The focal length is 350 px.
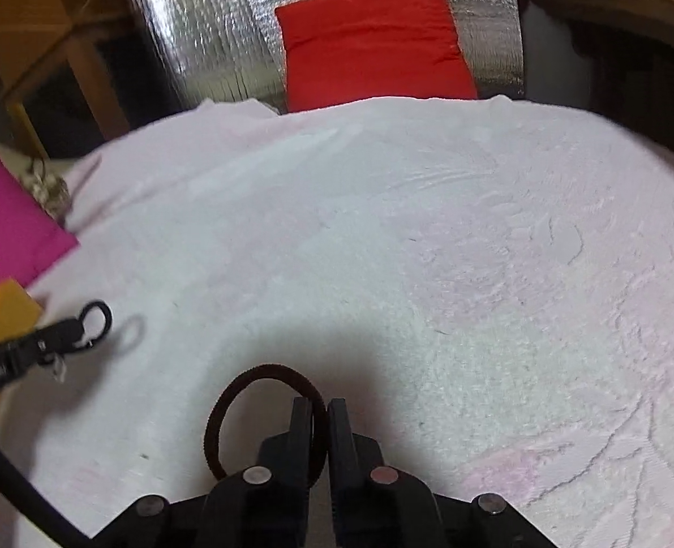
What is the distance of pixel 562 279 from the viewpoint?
0.191m

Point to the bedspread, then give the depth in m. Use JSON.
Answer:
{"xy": [421, 257], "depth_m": 0.228}

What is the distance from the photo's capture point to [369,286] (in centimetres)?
21.8

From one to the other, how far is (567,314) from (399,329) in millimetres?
104

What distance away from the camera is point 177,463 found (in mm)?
150

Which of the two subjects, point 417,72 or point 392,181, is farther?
point 417,72

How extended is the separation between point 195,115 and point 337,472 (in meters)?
0.656

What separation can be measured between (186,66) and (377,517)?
43.49 inches

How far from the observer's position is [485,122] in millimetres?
414

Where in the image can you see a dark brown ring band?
(229, 409)

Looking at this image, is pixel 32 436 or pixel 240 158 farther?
pixel 240 158

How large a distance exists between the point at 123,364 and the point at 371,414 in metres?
0.190

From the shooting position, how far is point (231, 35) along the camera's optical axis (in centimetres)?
75.7

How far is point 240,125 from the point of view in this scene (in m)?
0.526

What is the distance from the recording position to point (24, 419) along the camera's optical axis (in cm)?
19.2

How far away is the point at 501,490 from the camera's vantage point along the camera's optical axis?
0.369 feet

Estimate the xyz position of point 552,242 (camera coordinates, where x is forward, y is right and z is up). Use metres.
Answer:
(0.217, 0.156, 0.028)

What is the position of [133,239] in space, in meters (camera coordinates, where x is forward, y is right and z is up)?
(0.373, -0.246, 0.048)

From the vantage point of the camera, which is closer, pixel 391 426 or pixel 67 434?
pixel 391 426
